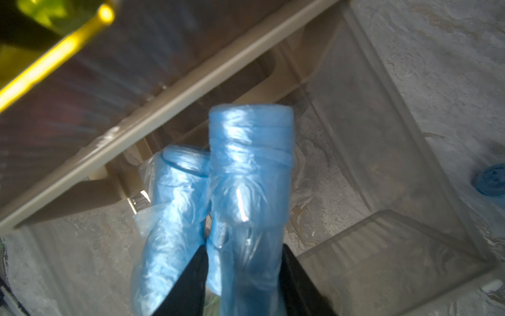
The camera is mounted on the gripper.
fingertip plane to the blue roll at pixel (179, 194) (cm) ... 2.3
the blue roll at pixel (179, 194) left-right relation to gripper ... left
